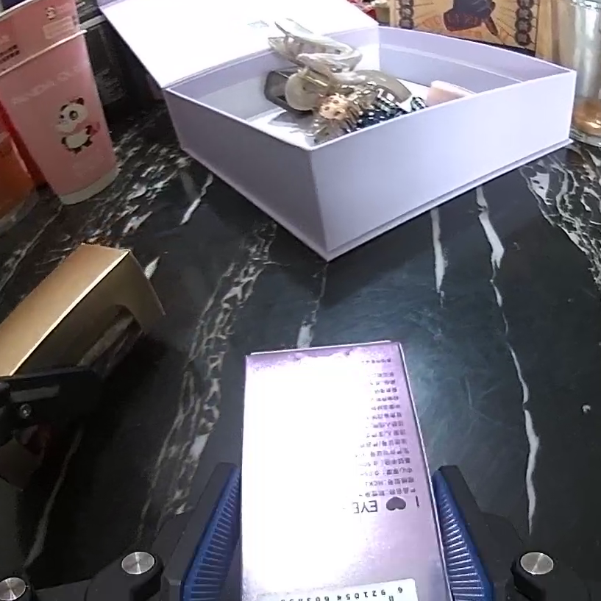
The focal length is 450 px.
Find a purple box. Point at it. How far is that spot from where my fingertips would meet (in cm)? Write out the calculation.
Where the fingertips would meet: pixel (342, 479), depth ≈ 12.9 cm
Purple box: pixel (340, 538), depth ≈ 10.5 cm
Forward = object depth - fingertip depth = 10.5 - 12.9 = -2.4 cm
Right of the fingertips ≈ 0.0 cm
Down from the fingertips ≈ 0.8 cm
Straight-line distance = √(forward² + right² + down²) = √((-2.4)² + 0.0² + 0.8²) = 2.5 cm
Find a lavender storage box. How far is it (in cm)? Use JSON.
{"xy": [198, 3], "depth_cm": 34.4}
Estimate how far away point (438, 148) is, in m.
0.213
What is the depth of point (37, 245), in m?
0.286
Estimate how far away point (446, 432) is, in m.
0.153
